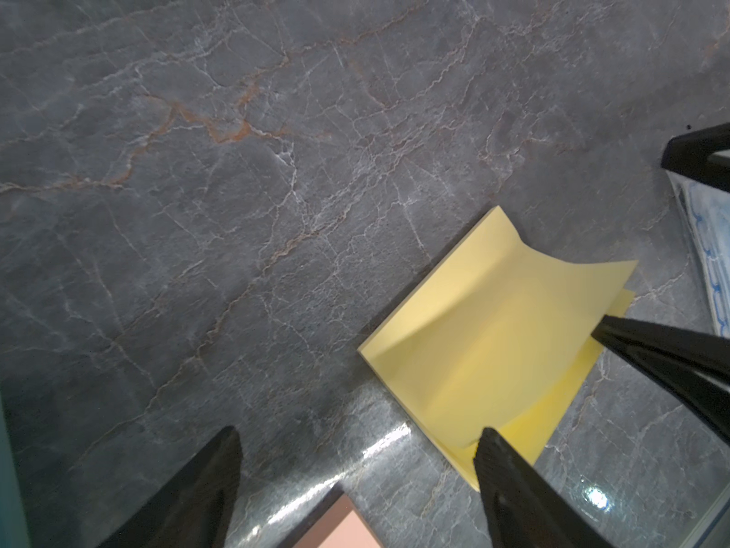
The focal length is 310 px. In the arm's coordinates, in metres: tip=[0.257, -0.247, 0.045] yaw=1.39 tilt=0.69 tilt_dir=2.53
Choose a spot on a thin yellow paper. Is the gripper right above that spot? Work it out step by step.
Thin yellow paper: at (482, 352)
Where the gripper would land: (327, 412)
Gap right in the picture ≈ 0.068 m
Gap up in the picture ≈ 0.022 m
Picture right, in the arm's axes = (cos(yaw), sin(yaw)) = (cos(1.39), sin(1.39)) = (0.180, 0.984)
Picture up, in the arm's axes = (-sin(yaw), cos(yaw)) = (-0.984, 0.180)
Move = gap right × picture right + gap up × picture up = 0.068 × (0.180, 0.984) + 0.022 × (-0.984, 0.180) = (-0.009, 0.071) m
Goal = tip + move = (0.257, -0.247) + (-0.009, 0.071) = (0.248, -0.176) m
Length of the move = √((-0.009)² + 0.071²) = 0.072 m
Lined up (within 0.02 m)? 0.072 ≥ 0.02, so no
